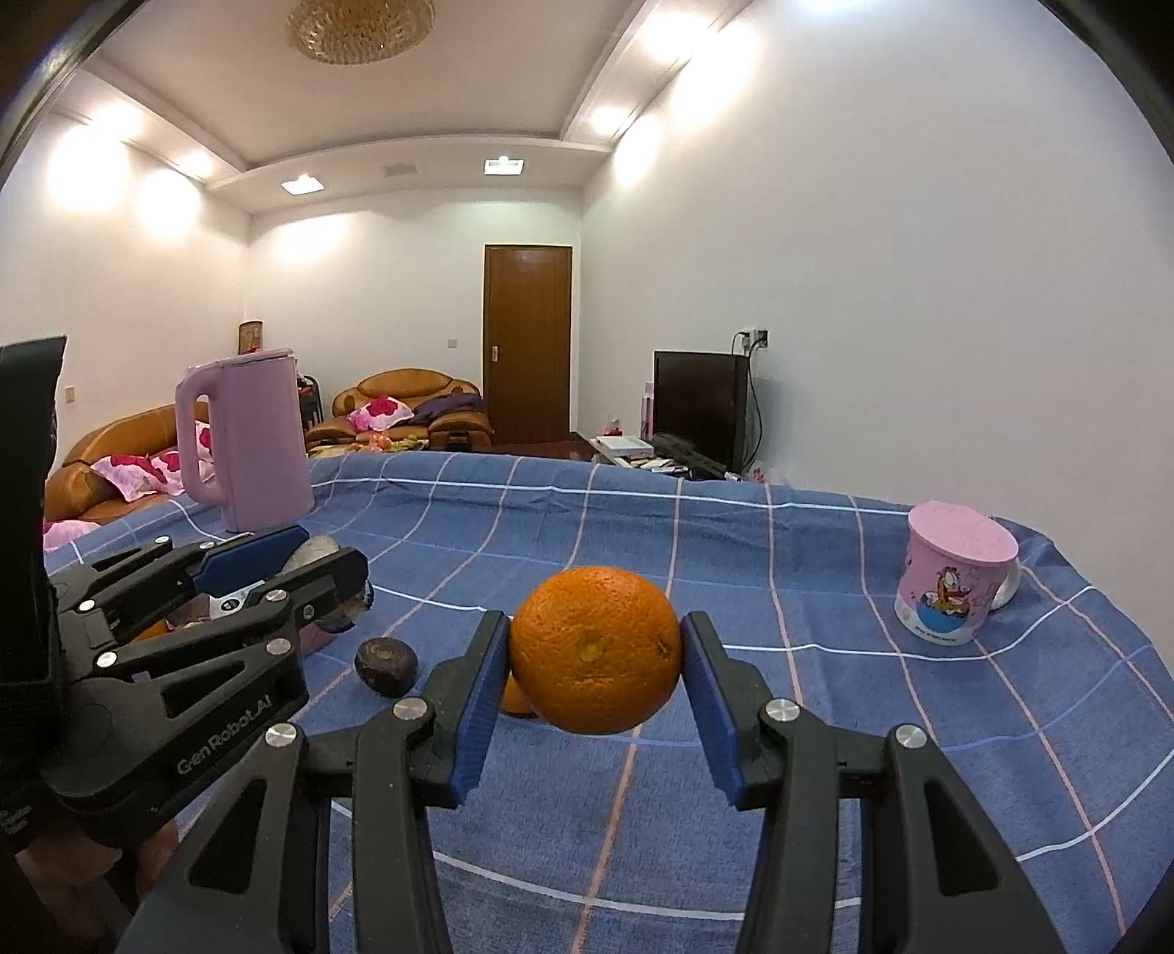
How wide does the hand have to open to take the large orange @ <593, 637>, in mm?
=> 43 mm.
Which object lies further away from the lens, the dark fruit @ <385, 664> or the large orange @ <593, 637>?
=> The dark fruit.
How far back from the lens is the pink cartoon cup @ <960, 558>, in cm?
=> 23 cm.
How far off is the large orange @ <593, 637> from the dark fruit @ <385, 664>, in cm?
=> 18 cm.
